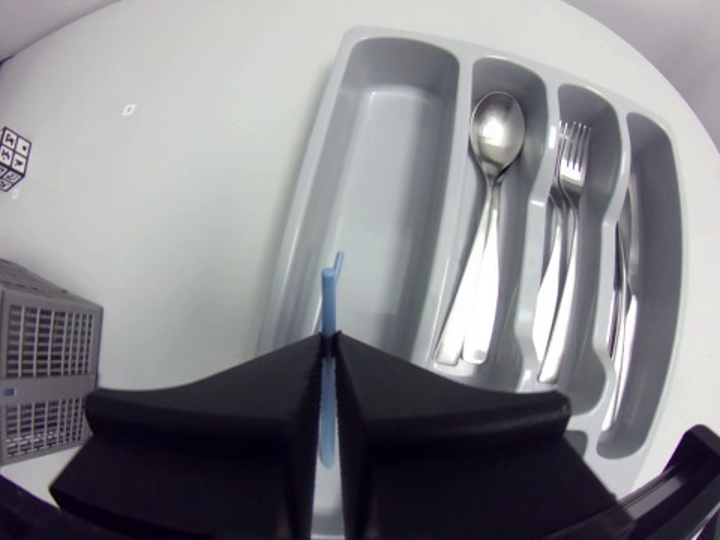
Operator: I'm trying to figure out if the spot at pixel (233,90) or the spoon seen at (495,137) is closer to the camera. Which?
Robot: spoon seen at (495,137)
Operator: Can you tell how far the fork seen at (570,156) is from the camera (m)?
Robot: 0.219
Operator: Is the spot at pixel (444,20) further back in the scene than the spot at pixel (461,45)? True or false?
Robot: True.
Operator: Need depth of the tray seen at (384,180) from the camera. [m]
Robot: 0.241
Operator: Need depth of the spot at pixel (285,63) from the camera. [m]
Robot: 0.268
